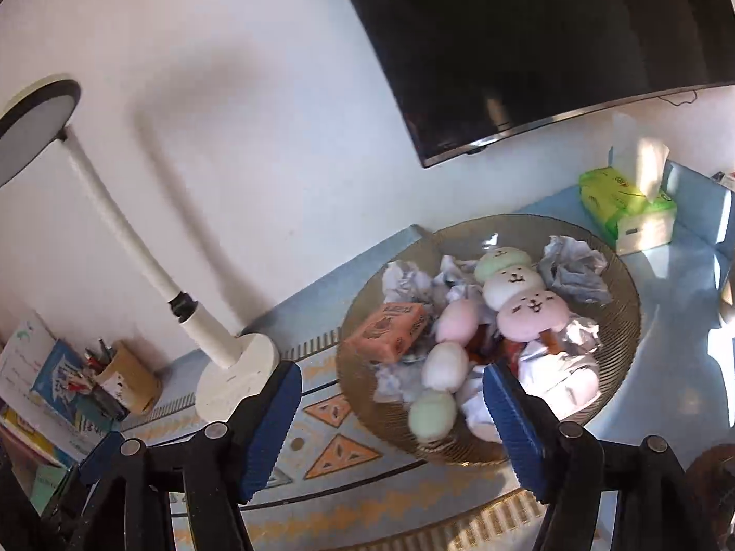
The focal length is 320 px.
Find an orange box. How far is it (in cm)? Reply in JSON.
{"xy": [391, 332], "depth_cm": 24.7}
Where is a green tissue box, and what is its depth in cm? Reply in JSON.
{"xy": [628, 204], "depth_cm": 29.4}
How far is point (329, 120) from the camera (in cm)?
35.4
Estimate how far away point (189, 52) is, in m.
0.258
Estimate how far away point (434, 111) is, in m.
0.279
